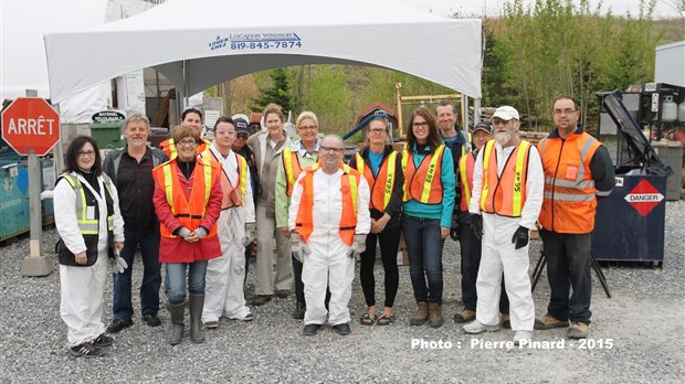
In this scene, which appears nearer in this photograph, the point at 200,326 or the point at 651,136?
the point at 200,326

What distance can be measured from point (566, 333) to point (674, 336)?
0.80 meters

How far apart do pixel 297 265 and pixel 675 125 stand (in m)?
9.48

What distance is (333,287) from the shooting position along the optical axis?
5.02 m

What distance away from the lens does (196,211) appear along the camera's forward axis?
187 inches

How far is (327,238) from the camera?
4.95 meters

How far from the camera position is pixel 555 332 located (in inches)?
197

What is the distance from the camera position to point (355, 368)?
4.41m

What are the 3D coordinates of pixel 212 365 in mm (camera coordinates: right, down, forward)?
(-862, 1155, 4488)

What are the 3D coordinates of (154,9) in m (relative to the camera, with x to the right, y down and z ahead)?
(-2.11, -2.05, 7.58)

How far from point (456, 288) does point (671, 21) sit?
23.8 meters

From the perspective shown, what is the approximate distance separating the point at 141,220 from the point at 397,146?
3.23 m

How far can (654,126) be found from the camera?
12.1 metres

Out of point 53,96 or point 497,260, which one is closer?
point 497,260

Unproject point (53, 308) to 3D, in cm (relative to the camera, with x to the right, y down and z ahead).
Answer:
(-249, 100, 582)

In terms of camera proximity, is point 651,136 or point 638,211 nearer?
point 638,211

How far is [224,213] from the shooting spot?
5.19 m

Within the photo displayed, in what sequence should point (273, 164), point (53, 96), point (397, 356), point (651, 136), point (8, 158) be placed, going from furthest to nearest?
1. point (651, 136)
2. point (8, 158)
3. point (53, 96)
4. point (273, 164)
5. point (397, 356)

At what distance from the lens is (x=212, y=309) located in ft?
17.3

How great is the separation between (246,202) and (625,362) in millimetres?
2955

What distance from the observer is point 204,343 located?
4910 mm

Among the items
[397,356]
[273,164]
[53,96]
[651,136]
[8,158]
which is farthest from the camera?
[651,136]

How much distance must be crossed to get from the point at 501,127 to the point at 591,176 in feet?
2.51
